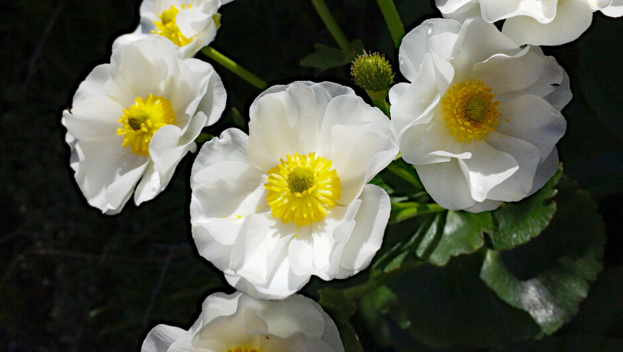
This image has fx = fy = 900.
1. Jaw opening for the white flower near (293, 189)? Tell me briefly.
Probably around 7.3 cm.
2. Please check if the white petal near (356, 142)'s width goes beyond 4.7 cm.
No
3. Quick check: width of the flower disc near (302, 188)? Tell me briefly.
Just about 2.5 cm.
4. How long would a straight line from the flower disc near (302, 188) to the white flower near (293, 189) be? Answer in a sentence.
I get 0.3 cm.
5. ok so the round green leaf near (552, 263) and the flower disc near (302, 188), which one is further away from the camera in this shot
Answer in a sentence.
It would be the round green leaf.
